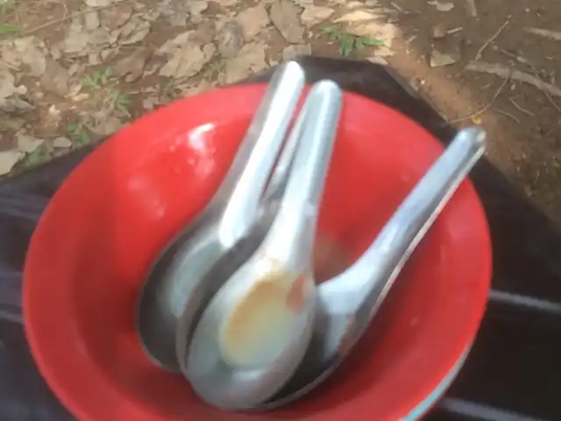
- the spoon handle near <305, 177> - width: 1.4cm.
- the metal spoon near <268, 283> length: 13.4cm.
- Distance (the metal spoon near <268, 283>, the spoon handle near <305, 177>): 4.7cm.
- the spoon handle near <305, 177> depth estimate: 50.2cm.
